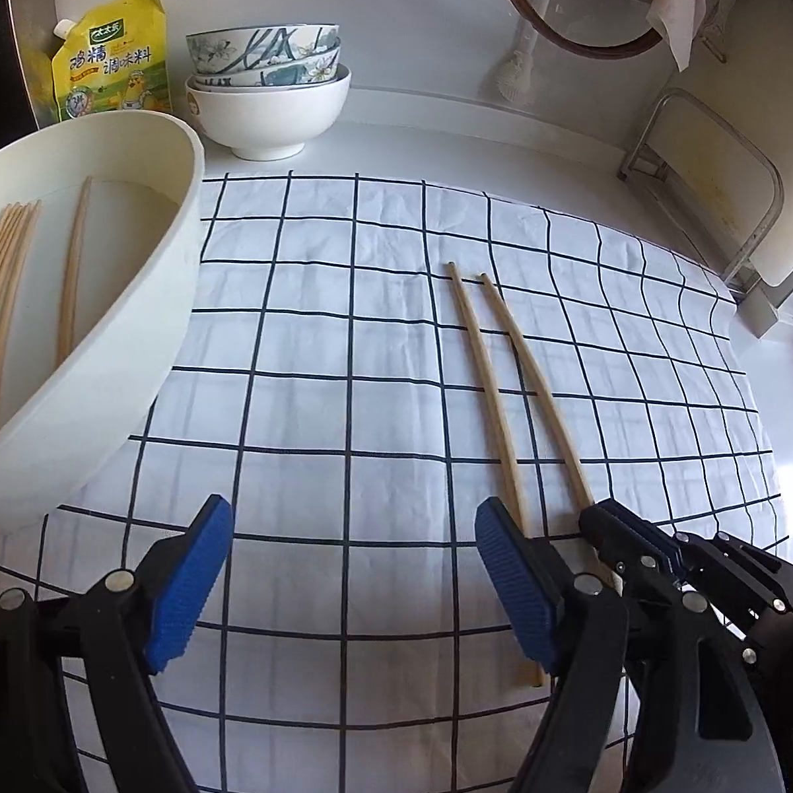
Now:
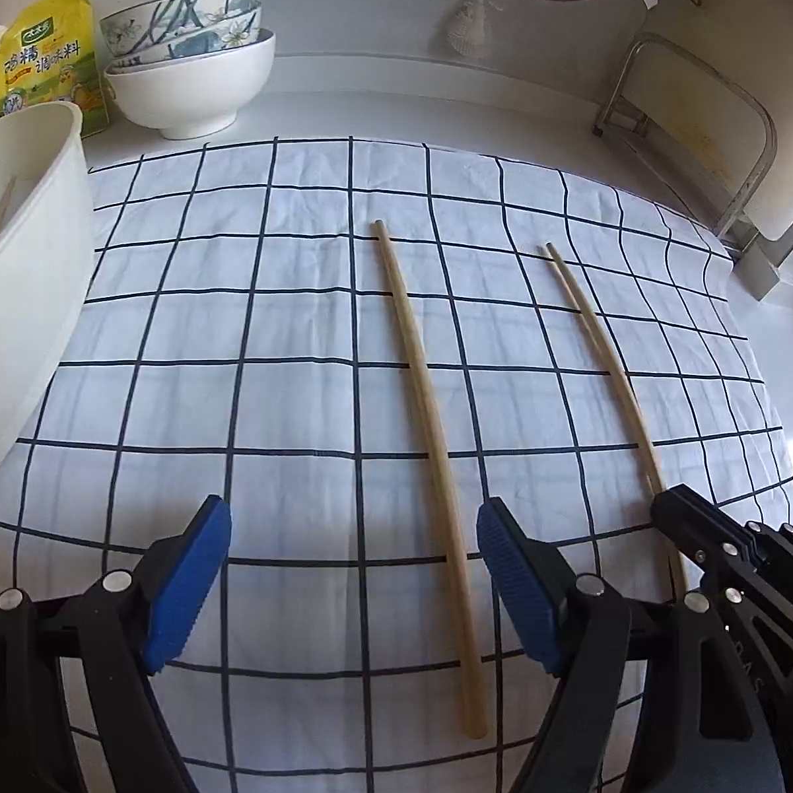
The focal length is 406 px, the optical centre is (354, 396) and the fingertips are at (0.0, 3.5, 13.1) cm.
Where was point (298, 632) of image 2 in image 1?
[405, 600]
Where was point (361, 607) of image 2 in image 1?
[453, 580]
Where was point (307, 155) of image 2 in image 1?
[385, 195]
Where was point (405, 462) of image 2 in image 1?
[483, 466]
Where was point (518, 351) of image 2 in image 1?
[563, 381]
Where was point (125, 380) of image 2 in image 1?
[241, 387]
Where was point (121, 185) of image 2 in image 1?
[208, 200]
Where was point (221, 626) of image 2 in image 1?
[342, 597]
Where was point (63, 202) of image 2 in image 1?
[194, 219]
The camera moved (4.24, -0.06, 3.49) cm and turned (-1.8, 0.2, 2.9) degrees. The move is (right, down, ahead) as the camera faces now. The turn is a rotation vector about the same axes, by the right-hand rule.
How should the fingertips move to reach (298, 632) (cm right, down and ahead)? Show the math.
Same point in image 1: (405, 600)
Lens distortion: too large to triangulate
Depth by eye ≈ 11.6 cm
Right of the camera ≈ -1.8 cm
Down from the camera ≈ 7.7 cm
Offset = (right, down, depth) - fingertips = (-1.8, 7.7, 11.6) - (0.0, 3.5, 13.1) = (-1.8, 4.2, -1.5) cm
Between the fingers? no
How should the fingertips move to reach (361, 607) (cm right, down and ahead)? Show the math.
Same point in image 1: (453, 580)
Lens distortion: too large to triangulate
Depth by eye ≈ 12.2 cm
Right of the camera ≈ 0.2 cm
Down from the camera ≈ 7.0 cm
Offset = (right, down, depth) - fingertips = (0.2, 7.0, 12.2) - (0.0, 3.5, 13.1) = (0.2, 3.5, -0.9) cm
Between the fingers? no
